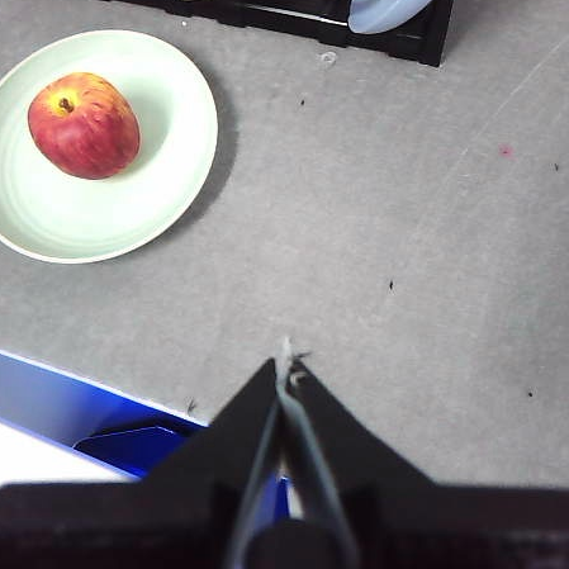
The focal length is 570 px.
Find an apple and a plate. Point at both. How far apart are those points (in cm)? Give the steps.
Apple: pixel (81, 122), depth: about 38.9 cm
Plate: pixel (56, 217), depth: about 44.7 cm
Difference in the image plane: about 7.2 cm
Depth difference = 44.7 - 38.9 = 5.8 cm
Straight-line distance = sqrt(difference in the image plane^2 + depth difference^2) = sqrt(7.2^2 + 5.8^2) = 9.2 cm
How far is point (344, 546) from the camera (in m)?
0.071
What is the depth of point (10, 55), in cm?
50.5
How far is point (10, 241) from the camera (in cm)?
42.4
